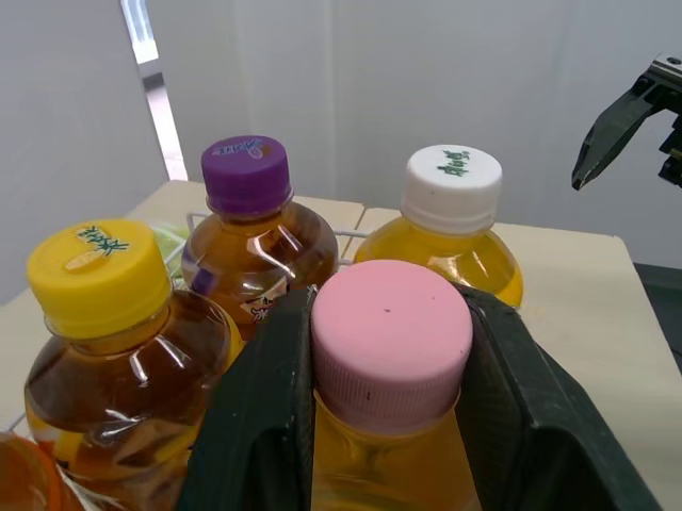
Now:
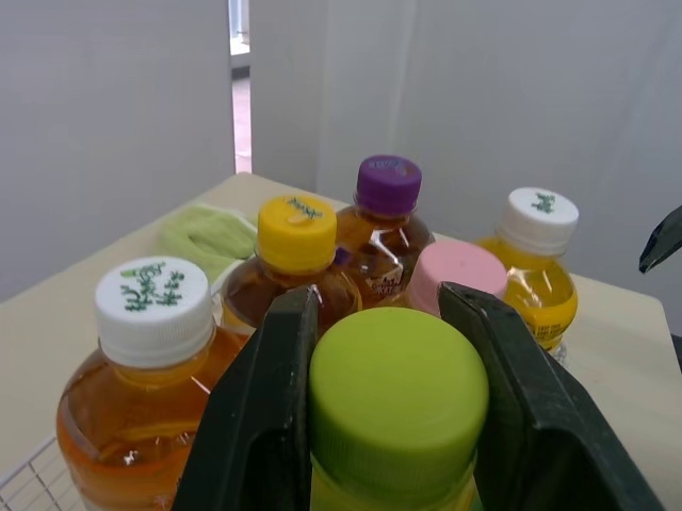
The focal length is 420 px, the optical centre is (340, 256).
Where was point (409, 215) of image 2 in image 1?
[286, 206]
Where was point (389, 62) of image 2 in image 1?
[305, 36]
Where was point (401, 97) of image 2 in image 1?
[325, 72]
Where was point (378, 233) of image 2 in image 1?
[257, 240]
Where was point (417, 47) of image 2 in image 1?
[331, 15]
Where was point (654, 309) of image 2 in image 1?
[616, 247]
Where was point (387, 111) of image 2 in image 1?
[314, 89]
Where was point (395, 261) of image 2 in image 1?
[283, 270]
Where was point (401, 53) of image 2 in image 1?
[315, 25]
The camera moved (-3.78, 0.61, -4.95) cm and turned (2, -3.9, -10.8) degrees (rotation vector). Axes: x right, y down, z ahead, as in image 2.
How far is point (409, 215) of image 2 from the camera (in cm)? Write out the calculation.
Match in image 1: (286, 206)
Lens distortion: small
Corrected for the turn = (286, 206) rotated by (-2, 3.9, 10.8) degrees = (324, 215)
Disparity in x = 324 - 409 = -85 px
Pixels from centre = 324 - 340 = -16 px
Depth = (focal length · move right - pixels from centre · move ahead) / disparity = (420 · (-3.78) - (-16) · (-4.95)) / (-85) = (-1587.6 - 79.2) / (-85) = -1666.8 / (-85) = 19.6 cm
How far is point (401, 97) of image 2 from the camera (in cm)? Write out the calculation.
Match in image 1: (325, 72)
Lens distortion: small
Corrected for the turn = (325, 72) rotated by (-2, 3.9, 10.8) degrees = (386, 92)
Disparity in x = 386 - 401 = -15 px
Pixels from centre = 386 - 340 = 46 px
Depth = (focal length · move right - pixels from centre · move ahead) / disparity = (420 · (-3.78) - 46 · (-4.95)) / (-15) = (-1587.6 - (-227.7)) / (-15) = -1359.9 / (-15) = 90.7 cm
